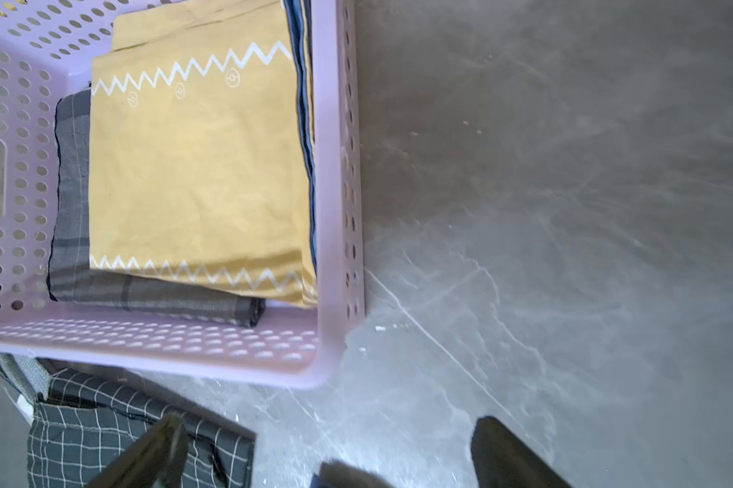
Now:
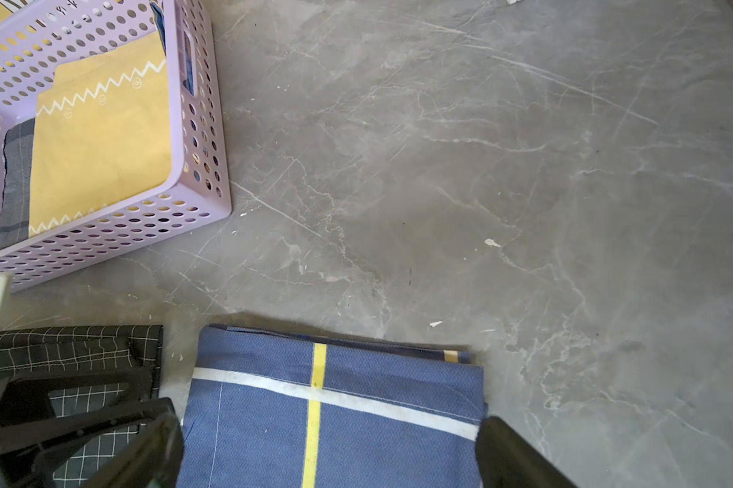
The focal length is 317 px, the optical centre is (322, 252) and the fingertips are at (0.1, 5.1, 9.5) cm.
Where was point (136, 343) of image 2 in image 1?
[221, 456]
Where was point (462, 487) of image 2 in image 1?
out of view
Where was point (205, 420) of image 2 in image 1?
out of view
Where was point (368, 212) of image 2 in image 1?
[611, 412]
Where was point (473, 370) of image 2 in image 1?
out of view
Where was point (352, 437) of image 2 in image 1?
out of view
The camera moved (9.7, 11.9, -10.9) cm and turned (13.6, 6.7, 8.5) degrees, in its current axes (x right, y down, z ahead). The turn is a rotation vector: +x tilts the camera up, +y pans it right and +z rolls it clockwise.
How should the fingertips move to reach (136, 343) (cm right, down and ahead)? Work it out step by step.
Match in image 1: (221, 456)
Lens distortion: small
With the camera's turn undone = (221, 456) rotated by (-13.6, -6.7, -8.5) degrees = (197, 620)
Shift in y = 620 − 343 = 277 px
Pixels from centre = 620 − 252 = 368 px
Depth = (focal length × move down − pixels from centre × move ahead) / shift = (317 × 11.9 − 368 × (-10.9)) / 277 = (3772.3 − (-4011.2)) / 277 = 7783.5 / 277 = 28.1 cm
Right of the camera ≈ -16.6 cm
Down from the camera ≈ 7.6 cm
Offset = (right, down, depth) − fingertips = (-16.6, 7.6, 28.1) − (0.1, 5.1, 9.5) = (-16.7, 2.5, 18.6) cm
Would closing now pinch that exact spot? no
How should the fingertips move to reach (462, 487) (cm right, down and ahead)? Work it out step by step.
Match in image 1: out of view, so can't triangulate
Depth by eye ≈ 19.2 cm
Right of the camera ≈ 8.5 cm
Down from the camera ≈ 13.3 cm
Offset = (right, down, depth) − fingertips = (8.5, 13.3, 19.2) − (0.1, 5.1, 9.5) = (8.4, 8.2, 9.7) cm
Would closing now pinch that exact spot? no
